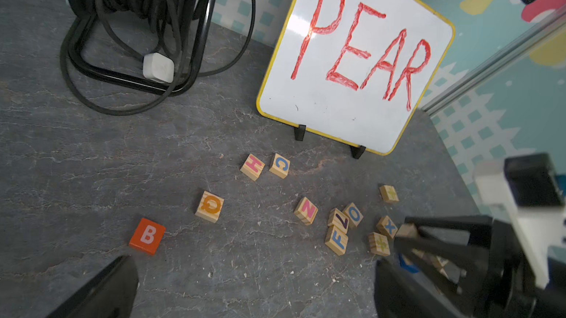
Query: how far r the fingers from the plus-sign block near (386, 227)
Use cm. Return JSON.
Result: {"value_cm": 44.4}
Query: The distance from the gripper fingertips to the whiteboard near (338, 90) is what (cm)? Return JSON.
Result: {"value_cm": 42.7}
